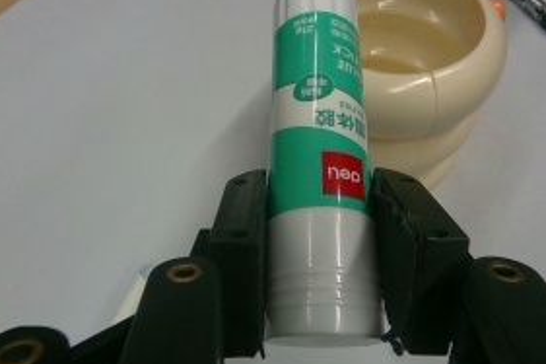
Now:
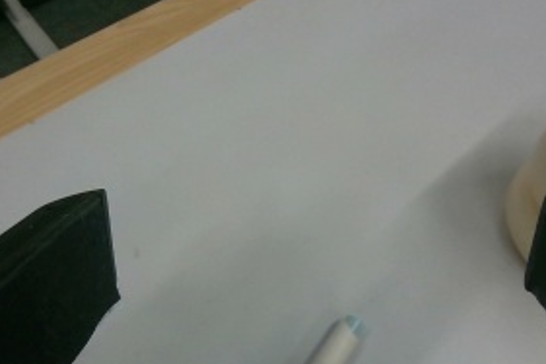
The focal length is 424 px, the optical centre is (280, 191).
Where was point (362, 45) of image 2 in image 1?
[159, 7]
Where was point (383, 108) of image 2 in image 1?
[180, 65]
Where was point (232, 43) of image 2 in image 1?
[28, 29]
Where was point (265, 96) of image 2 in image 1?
[64, 76]
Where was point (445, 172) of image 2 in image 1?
[238, 114]
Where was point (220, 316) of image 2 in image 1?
[30, 296]
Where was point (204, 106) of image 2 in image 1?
[3, 98]
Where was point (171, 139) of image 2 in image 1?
out of view
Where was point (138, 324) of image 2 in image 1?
out of view
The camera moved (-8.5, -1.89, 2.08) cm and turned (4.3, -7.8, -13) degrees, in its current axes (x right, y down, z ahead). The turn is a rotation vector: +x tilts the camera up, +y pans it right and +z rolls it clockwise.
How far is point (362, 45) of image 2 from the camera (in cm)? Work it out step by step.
In image 1: (159, 7)
Lens distortion: small
With the camera's turn undone = (159, 7) rotated by (-4.3, 7.8, 13) degrees = (260, 32)
Disparity in x = 260 - 362 = -102 px
Pixels from centre = 260 - 280 = -20 px
Depth = (focal length * move right - pixels from centre * move ahead) / disparity = (424 * (-8.5) - (-20) * 2.08) / (-102) = (-3604 - (-41.6)) / (-102) = -3562.4 / (-102) = 34.9 cm
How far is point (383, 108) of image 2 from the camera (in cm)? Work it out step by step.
In image 1: (180, 65)
Lens distortion: small
With the camera's turn undone = (180, 65) rotated by (-4.3, 7.8, 13) degrees = (266, 89)
Disparity in x = 266 - 383 = -117 px
Pixels from centre = 266 - 280 = -14 px
Depth = (focal length * move right - pixels from centre * move ahead) / disparity = (424 * (-8.5) - (-14) * 2.08) / (-117) = (-3604 - (-29.12)) / (-117) = -3574.88 / (-117) = 30.6 cm
